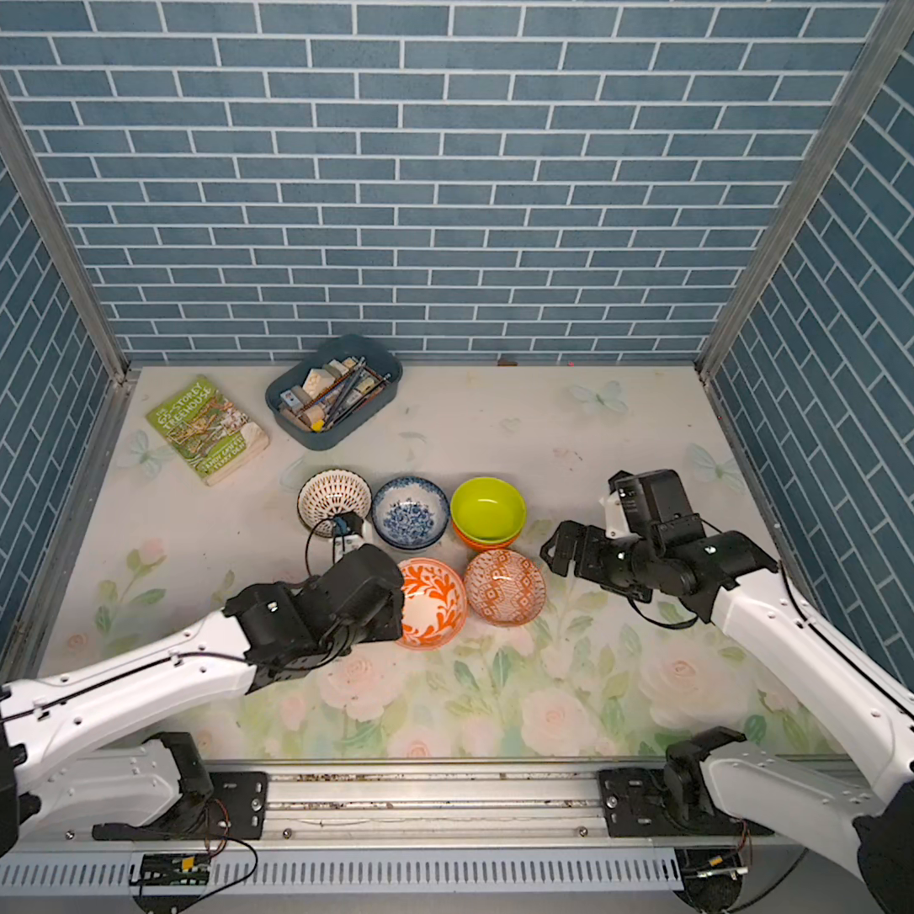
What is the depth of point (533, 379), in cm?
122.1
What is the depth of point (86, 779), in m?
0.531
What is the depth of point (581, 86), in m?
0.861
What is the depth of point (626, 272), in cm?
111.1
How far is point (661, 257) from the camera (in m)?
1.089
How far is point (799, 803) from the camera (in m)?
0.529
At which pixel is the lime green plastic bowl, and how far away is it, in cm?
(487, 511), 98.5 cm
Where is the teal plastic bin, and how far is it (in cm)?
(347, 388), 116.0 cm
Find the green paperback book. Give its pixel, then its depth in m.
(215, 439), 1.077 m
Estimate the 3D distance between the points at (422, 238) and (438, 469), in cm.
39.4
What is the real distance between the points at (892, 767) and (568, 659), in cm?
46.8
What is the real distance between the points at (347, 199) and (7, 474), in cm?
66.4
